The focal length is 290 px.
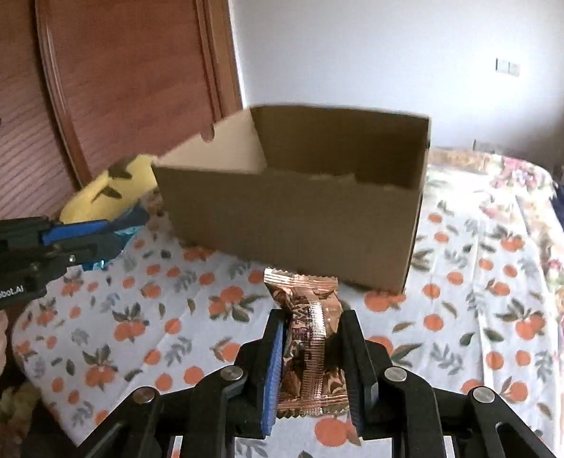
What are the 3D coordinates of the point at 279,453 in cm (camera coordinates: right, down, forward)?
(-0.7, 16.7, 17.2)

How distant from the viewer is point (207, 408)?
0.062 metres

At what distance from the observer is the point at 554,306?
43.9 centimetres

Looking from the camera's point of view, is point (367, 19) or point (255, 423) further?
point (367, 19)

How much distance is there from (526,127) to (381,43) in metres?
1.113

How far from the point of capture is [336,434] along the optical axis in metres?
0.179

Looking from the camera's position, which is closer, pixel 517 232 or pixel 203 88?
pixel 517 232

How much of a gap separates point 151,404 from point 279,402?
56mm

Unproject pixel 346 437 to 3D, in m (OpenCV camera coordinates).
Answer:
(0.045, 0.157, 0.175)

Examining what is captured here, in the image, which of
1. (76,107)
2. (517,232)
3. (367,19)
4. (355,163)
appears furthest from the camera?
(367,19)

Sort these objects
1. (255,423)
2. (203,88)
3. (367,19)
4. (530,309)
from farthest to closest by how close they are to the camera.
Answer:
(367,19) → (203,88) → (530,309) → (255,423)

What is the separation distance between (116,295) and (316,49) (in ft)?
6.521

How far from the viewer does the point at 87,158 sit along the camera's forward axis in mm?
726

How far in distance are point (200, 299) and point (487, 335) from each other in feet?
0.991

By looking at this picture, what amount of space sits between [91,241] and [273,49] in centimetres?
216.7

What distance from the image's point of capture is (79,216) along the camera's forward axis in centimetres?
60.1

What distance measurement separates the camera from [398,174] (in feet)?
1.397

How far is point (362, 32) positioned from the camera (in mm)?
1541

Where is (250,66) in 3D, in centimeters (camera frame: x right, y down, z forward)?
(-26.8, -126.4, 202.9)

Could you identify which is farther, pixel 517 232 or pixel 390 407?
pixel 517 232

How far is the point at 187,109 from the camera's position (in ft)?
3.521

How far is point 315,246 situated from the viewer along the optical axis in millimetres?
283

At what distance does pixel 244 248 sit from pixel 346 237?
5.15 inches
